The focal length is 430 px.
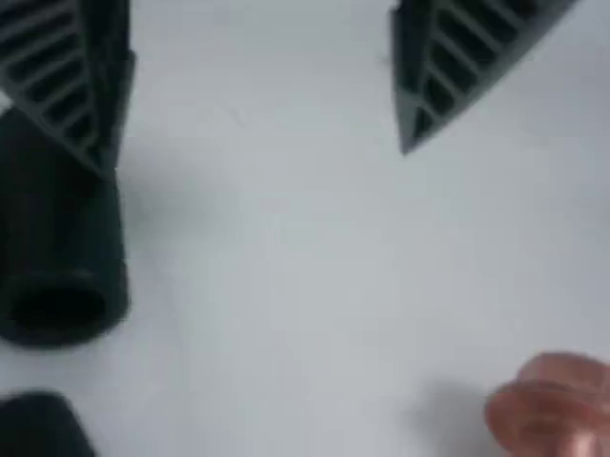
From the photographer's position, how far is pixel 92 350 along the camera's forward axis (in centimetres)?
22.9

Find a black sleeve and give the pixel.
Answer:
[59, 257]

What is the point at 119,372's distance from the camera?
230 mm

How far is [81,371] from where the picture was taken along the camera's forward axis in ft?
0.744
